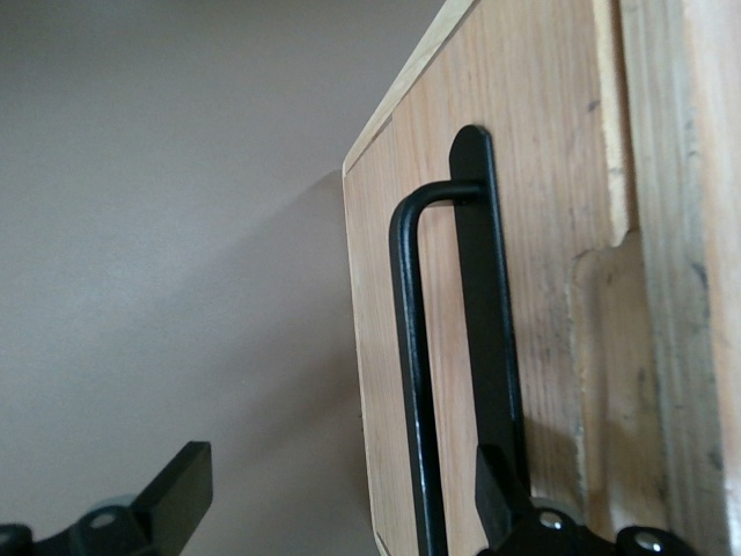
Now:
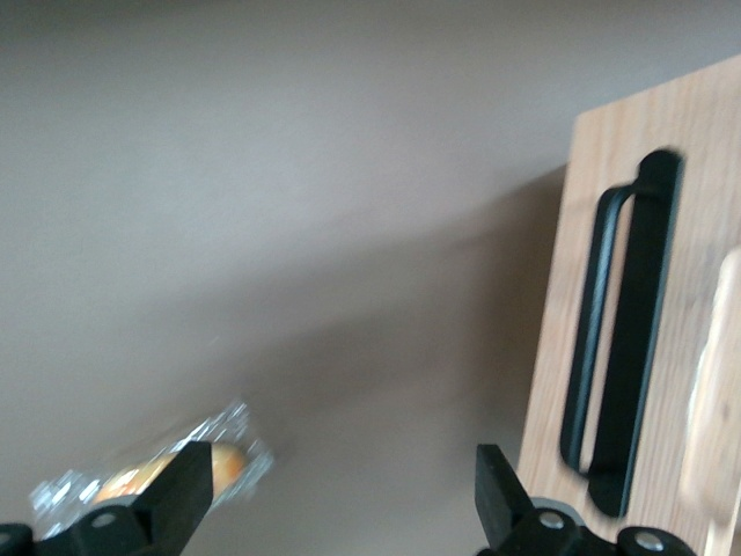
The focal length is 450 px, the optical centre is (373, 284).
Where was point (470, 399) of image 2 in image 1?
[270, 515]
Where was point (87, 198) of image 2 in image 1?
out of view
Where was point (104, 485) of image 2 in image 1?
out of view
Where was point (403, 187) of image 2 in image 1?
[97, 270]
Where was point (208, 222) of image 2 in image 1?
out of view
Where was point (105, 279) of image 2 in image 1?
out of view
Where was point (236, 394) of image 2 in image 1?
out of view
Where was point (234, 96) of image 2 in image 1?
out of view
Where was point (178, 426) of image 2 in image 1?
out of view
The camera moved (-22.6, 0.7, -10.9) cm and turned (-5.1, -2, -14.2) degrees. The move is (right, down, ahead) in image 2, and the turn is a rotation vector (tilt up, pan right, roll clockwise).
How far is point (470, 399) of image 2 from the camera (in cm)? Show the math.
Match in image 1: (270, 515)
Lens distortion: small
Without the rotation = (270, 515) rotated by (5.1, 2, 14.2) degrees = (244, 437)
Parallax in x = 244 - 470 = -226 px
Pixels from centre = 244 - 373 = -129 px
Depth = (focal length · move right - pixels from centre · move ahead) / parallax = (450 · (-22.6) - (-129) · (-10.9)) / (-226) = (-10170 - 1406.1) / (-226) = -11576.1 / (-226) = 51.2 cm
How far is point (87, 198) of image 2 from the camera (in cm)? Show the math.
Match in image 1: out of view, so can't triangulate
Depth by eye ≈ 40.4 cm
